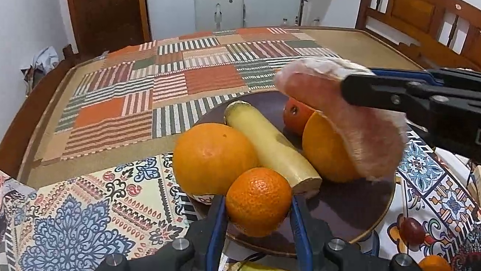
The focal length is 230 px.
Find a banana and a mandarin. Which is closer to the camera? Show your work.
Banana: at (270, 149), depth ≈ 17.6 cm
Mandarin: at (258, 201), depth ≈ 10.2 cm
Comparison: 10.2 < 17.6
Closer to the camera: mandarin
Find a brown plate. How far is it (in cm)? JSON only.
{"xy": [377, 201], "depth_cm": 16.3}
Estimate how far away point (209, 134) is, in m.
0.151
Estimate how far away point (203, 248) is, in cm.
7.6
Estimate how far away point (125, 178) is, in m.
0.196
